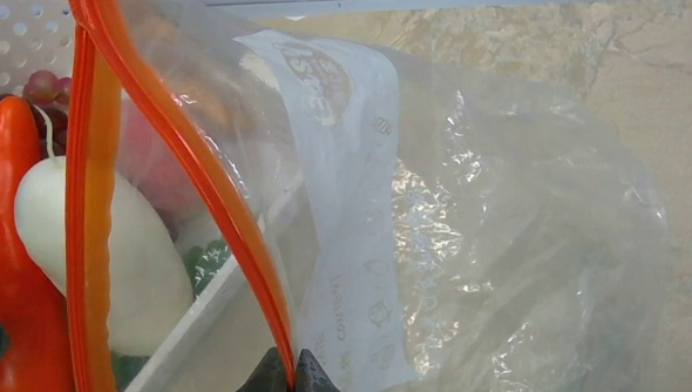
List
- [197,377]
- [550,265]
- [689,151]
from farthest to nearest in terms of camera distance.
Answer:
[689,151]
[550,265]
[197,377]

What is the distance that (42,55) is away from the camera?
31.7cm

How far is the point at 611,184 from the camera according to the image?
0.332 meters

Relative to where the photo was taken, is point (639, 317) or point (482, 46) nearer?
point (639, 317)

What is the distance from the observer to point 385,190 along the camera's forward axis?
0.312 m

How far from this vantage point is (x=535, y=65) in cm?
35.2

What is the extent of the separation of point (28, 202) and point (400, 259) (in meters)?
0.203

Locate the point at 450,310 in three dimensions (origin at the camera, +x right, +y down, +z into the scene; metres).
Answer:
(0.062, 0.069, 0.306)

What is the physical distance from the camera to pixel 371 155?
0.986ft

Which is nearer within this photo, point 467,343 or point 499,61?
point 467,343

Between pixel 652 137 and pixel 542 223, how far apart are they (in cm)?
9.3

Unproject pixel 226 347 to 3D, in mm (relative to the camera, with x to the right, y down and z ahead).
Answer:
(-72, 92, 298)

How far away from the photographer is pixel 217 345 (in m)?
0.298

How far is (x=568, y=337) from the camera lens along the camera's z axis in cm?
30.5

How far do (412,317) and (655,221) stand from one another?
0.159 meters

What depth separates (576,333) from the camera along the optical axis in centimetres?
30.6

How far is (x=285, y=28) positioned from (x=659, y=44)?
247mm

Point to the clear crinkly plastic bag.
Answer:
(508,237)
